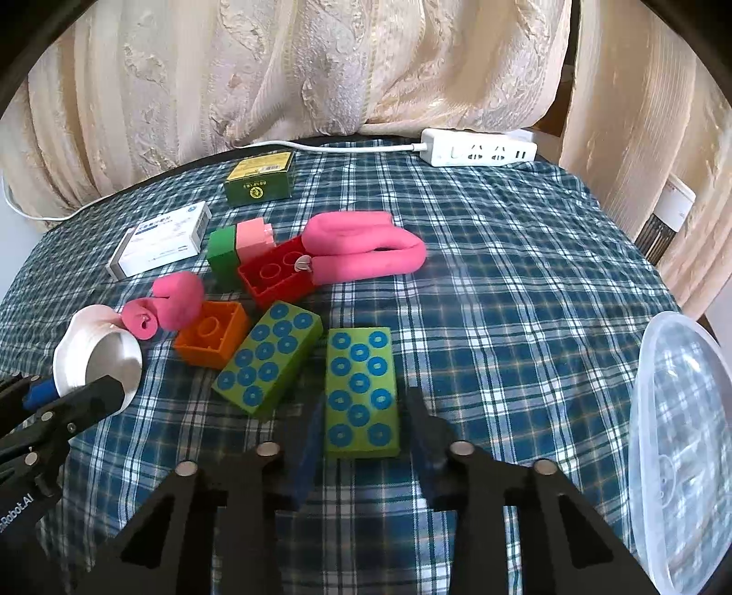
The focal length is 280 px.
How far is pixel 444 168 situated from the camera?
297 mm

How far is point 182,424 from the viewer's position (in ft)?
0.384

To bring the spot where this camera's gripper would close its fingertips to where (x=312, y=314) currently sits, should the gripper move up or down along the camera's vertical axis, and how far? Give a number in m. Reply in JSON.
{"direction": "up", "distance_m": 0.041}

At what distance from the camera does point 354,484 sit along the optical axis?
106mm

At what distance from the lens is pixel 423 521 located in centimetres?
9.5

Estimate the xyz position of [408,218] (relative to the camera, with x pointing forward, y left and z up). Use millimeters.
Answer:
(222, -34, 86)

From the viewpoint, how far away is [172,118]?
28.1 cm

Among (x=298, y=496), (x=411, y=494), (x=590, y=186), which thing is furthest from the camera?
(x=590, y=186)

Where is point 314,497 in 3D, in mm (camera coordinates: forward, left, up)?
(102, 22, -74)

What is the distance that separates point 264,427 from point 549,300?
190 millimetres

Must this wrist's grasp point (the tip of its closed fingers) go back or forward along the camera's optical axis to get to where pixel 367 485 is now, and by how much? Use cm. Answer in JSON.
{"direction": "back", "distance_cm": 2.4}

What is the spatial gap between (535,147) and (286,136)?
37.6 centimetres

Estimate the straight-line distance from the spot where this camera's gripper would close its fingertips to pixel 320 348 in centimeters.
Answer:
3.9

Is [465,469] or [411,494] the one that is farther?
[411,494]

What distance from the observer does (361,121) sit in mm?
314

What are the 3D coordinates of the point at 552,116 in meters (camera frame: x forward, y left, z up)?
(0.312, -0.323, 0.360)

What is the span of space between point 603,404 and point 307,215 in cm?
25.9

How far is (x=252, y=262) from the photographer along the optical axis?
0.156 meters

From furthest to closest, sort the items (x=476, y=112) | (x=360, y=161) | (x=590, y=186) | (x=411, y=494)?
(x=590, y=186) → (x=360, y=161) → (x=476, y=112) → (x=411, y=494)

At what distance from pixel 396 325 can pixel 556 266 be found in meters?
0.148

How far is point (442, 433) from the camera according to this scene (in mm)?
89

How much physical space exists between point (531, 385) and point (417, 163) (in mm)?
288

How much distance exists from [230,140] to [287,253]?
0.355m

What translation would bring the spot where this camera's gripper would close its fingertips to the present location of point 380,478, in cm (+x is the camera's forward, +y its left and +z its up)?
(-2.2, -0.4, -3.0)

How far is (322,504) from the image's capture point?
10.0 cm

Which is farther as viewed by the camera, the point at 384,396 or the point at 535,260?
the point at 535,260

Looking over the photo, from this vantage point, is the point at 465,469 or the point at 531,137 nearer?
the point at 465,469
